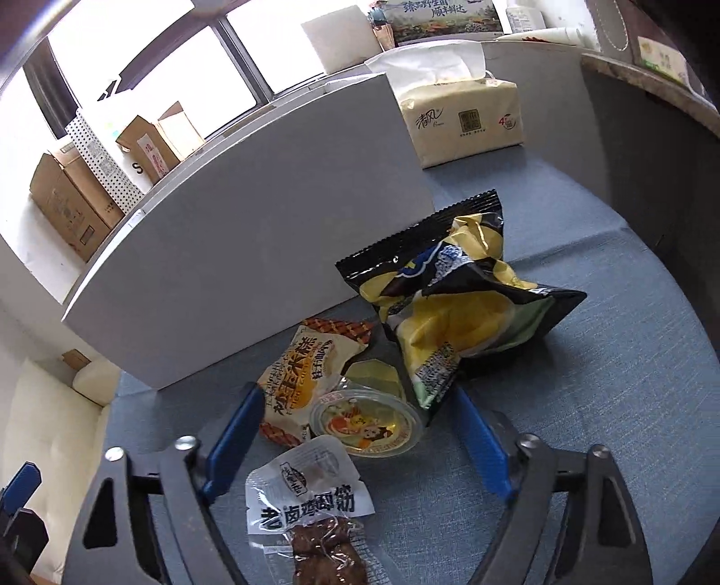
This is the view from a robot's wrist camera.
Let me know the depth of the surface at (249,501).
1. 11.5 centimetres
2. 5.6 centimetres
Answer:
1
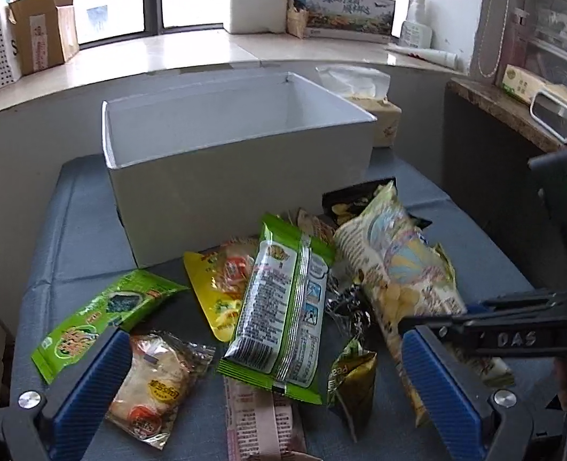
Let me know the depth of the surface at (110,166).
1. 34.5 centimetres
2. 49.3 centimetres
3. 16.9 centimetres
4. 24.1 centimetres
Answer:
4
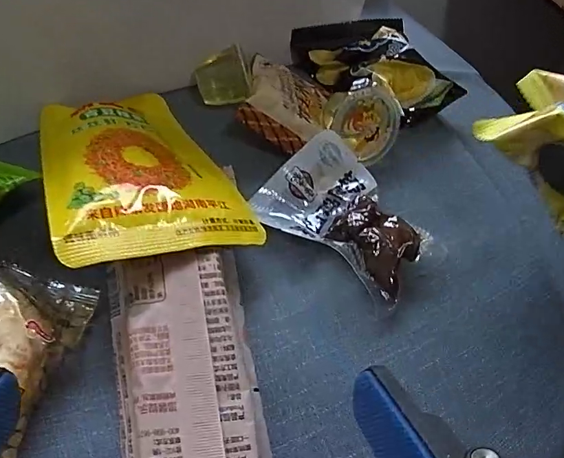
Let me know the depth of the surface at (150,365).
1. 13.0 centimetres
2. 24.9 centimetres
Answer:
1
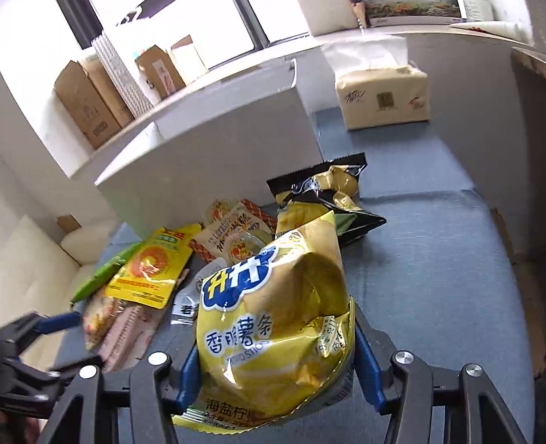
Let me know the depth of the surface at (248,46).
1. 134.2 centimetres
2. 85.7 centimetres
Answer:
2
